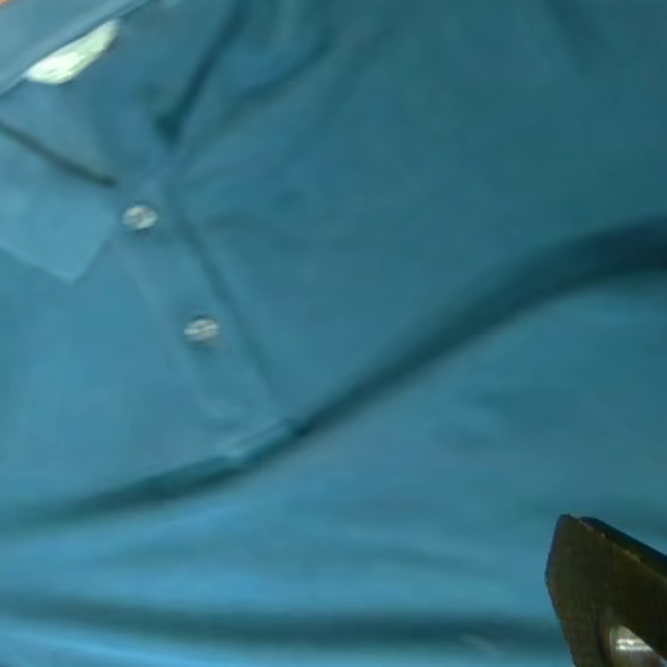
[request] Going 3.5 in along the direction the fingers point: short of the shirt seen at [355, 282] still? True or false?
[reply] true
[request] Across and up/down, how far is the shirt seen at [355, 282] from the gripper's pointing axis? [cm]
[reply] 4.3 cm right, 3.7 cm down
